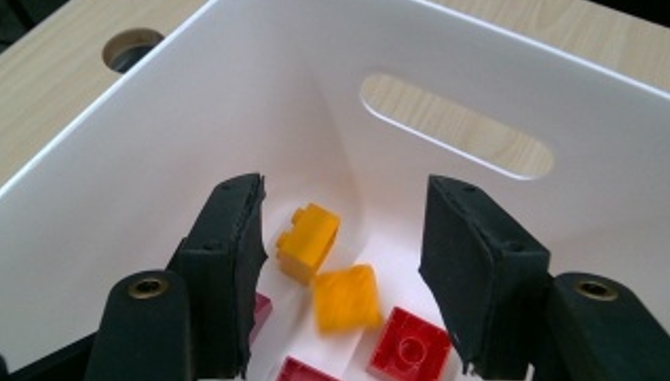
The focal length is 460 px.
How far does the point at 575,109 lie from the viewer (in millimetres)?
162

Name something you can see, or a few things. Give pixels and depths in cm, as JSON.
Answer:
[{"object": "orange brick", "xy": [345, 297], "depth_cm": 23.3}, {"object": "bin", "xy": [176, 117], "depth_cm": 16.2}]

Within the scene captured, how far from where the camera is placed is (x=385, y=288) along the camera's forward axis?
0.258m

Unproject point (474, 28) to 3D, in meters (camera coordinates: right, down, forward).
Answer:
(0.046, -0.054, 0.157)

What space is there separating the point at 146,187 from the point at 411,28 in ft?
0.368

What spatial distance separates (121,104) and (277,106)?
0.088 meters

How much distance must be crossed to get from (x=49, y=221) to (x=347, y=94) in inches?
5.17

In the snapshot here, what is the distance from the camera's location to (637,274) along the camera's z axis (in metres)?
0.176

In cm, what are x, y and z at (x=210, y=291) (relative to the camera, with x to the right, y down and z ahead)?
(-2.0, 1.6, 7.2)

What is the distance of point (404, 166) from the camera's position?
0.752ft

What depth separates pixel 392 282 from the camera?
26.0 cm

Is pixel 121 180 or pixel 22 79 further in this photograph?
pixel 22 79

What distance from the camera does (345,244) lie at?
0.881 ft

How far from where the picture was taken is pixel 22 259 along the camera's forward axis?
124 mm

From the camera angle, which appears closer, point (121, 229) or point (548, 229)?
point (121, 229)

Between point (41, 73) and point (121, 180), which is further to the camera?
point (41, 73)

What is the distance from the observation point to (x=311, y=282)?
0.242 m
